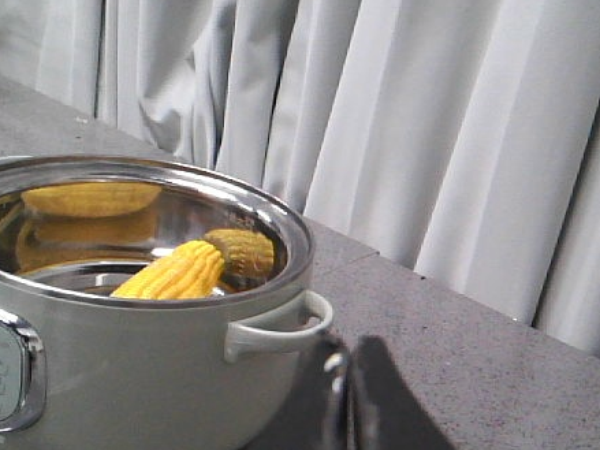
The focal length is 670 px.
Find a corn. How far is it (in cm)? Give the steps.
Location: (108, 197)
Edge pixels: (22, 199), (155, 199)
Size in the image = 155 − 22 = 133 px
Actual size ≈ 9.9 cm
Depth = focal length × actual size ÷ size in the image = 670 × 9.9 ÷ 133 = 49.9 cm
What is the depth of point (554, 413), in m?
0.583
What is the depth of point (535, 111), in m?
0.678
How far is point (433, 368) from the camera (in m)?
0.608
